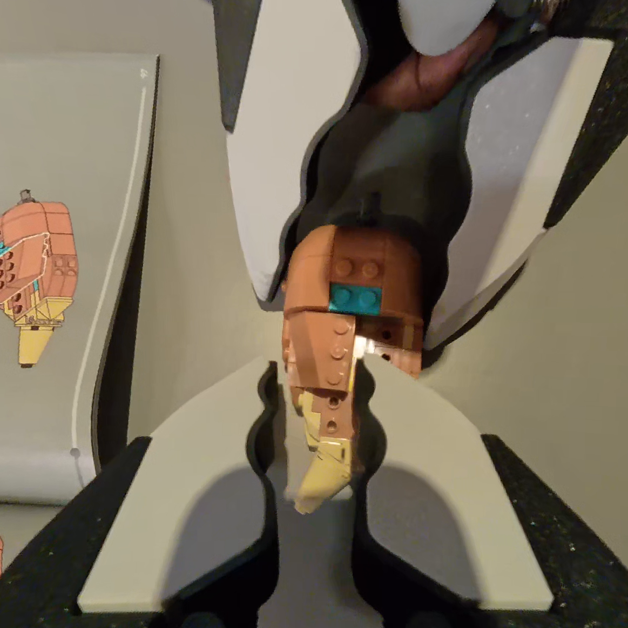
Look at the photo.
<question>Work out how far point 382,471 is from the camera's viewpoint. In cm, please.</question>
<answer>about 8.0 cm</answer>
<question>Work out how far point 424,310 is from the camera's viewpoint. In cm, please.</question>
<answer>about 15.8 cm</answer>
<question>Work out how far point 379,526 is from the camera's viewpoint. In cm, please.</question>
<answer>about 6.8 cm</answer>
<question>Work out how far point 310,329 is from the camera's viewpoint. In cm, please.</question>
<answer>about 14.2 cm</answer>
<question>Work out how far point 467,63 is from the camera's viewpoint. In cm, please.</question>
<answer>about 15.9 cm</answer>
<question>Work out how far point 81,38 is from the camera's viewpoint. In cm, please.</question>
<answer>about 20.5 cm</answer>
